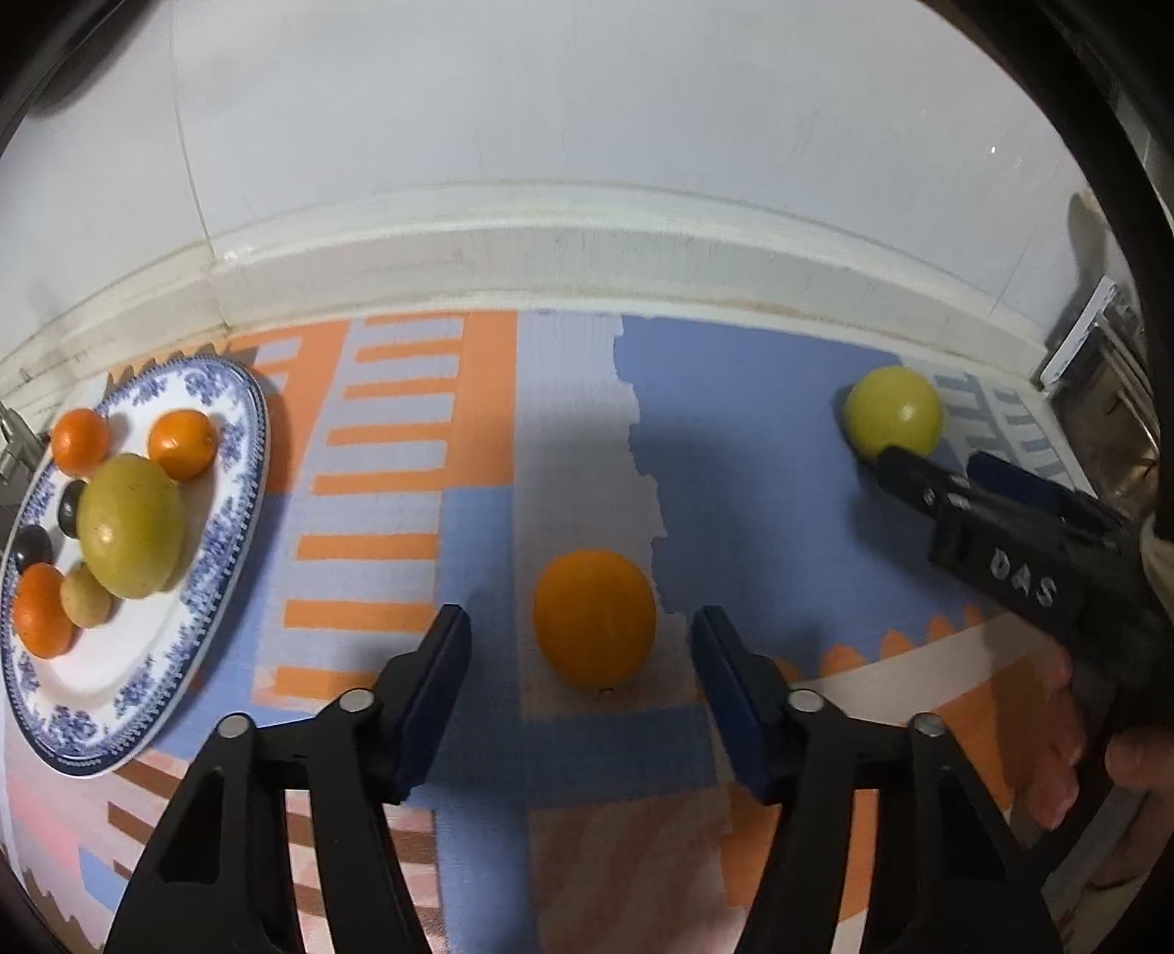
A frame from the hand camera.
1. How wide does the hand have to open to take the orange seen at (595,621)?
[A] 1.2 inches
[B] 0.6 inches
A
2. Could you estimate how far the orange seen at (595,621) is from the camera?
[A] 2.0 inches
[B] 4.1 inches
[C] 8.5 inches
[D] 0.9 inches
B
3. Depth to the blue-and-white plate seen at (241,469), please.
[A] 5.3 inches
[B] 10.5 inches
A
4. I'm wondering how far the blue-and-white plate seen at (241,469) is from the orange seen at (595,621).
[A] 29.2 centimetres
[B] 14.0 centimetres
B
